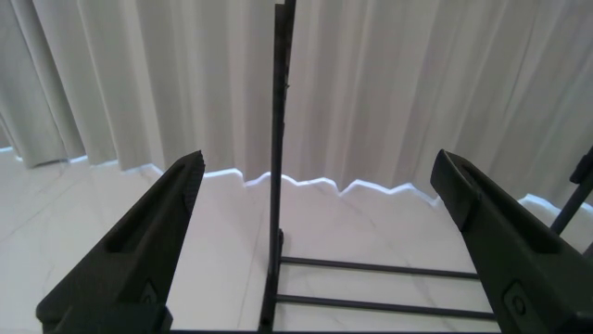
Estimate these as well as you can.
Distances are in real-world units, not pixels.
straight-line distance the spot at column 491, row 149 to the spot at column 376, row 226: 0.60 meters
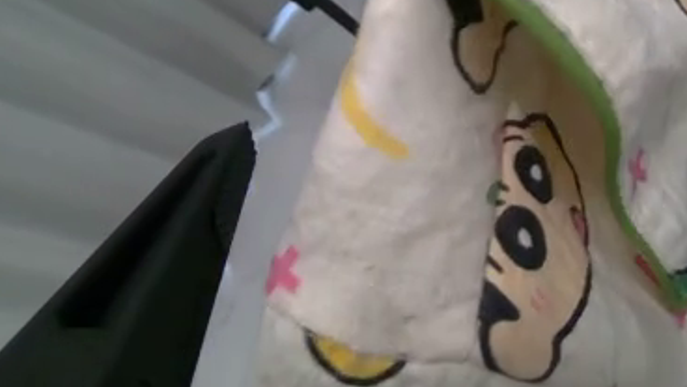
straight-line distance the spot at column 266, row 73 to the spot at column 70, row 135: 0.54 meters
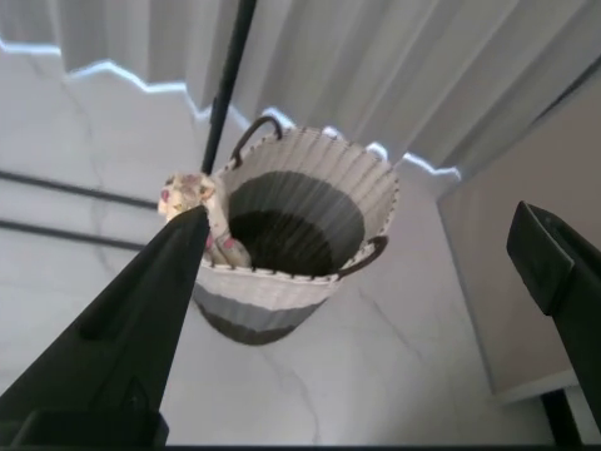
straight-line distance the spot at column 77, row 105 to the spot at column 238, row 226: 0.67 meters
